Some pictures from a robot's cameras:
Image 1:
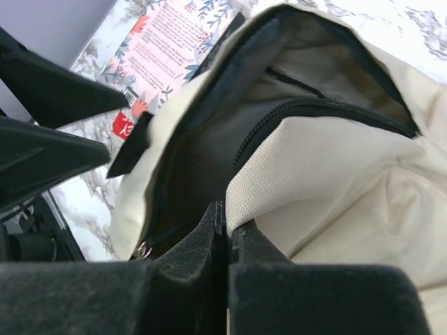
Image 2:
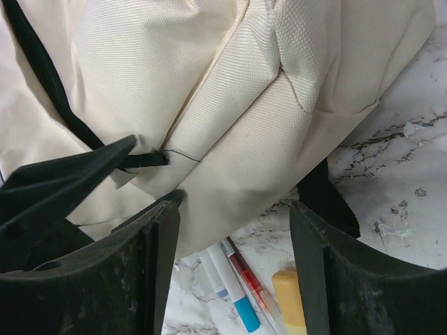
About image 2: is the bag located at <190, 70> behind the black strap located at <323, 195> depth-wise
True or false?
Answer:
false
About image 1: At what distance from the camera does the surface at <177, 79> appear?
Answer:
15.5 inches
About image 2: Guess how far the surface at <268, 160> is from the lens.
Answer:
5.9 inches
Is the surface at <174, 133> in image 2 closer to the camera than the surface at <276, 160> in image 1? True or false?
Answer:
false
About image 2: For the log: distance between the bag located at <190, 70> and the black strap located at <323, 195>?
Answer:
4.5 inches
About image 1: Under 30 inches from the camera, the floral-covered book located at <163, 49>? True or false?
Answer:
true
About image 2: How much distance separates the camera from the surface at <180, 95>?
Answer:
6.4 inches
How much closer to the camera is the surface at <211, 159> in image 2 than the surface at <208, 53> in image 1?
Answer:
7.9 inches
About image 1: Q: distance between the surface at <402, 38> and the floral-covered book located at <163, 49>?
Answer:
11.3 inches
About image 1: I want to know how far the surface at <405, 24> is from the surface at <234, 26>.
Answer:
7.6 inches
